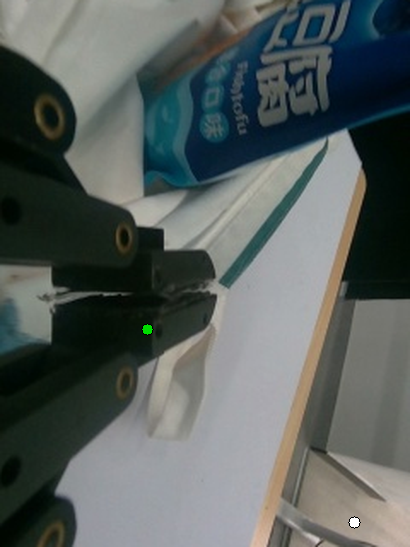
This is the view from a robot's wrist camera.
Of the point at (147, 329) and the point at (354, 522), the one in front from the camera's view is the point at (147, 329).
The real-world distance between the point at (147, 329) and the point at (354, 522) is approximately 232.1 cm.
